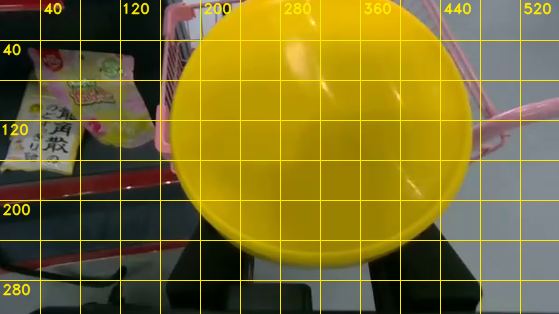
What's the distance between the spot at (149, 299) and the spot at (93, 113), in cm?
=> In the real scene, the spot at (149, 299) and the spot at (93, 113) are separated by 68.8 cm, point to point.
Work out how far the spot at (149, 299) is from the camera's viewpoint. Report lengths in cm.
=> The depth of the spot at (149, 299) is 96.3 cm.
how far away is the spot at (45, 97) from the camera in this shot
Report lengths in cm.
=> The camera is separated from the spot at (45, 97) by 63.8 cm.
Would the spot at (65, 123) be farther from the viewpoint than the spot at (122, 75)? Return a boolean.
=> true
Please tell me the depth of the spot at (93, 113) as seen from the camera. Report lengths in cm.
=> The spot at (93, 113) sits 55.2 cm from the camera.
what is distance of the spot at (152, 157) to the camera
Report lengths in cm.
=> The depth of the spot at (152, 157) is 62.5 cm.
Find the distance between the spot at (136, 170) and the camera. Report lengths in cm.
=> From where the picture was taken, the spot at (136, 170) is about 61.3 cm away.
